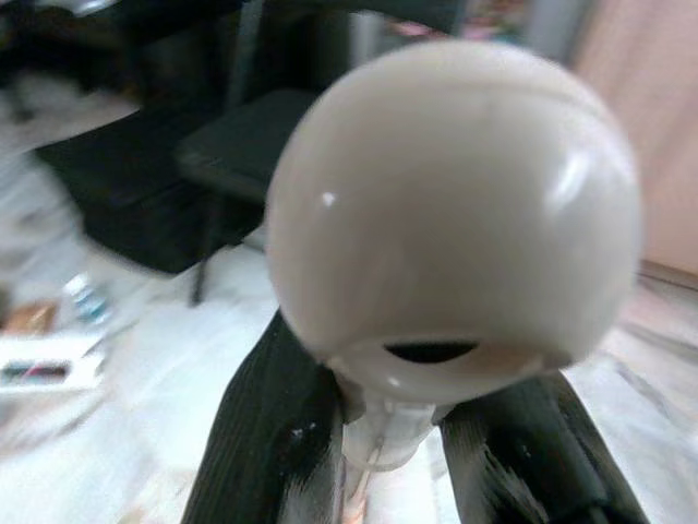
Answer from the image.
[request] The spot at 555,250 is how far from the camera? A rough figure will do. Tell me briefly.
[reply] Maybe 60 mm.
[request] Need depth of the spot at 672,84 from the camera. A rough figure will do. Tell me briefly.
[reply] Approximately 868 mm.
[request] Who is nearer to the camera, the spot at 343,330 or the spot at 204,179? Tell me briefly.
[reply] The spot at 343,330 is the nearer one.
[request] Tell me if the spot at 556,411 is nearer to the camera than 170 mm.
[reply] Yes
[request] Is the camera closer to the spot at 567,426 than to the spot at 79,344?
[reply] Yes
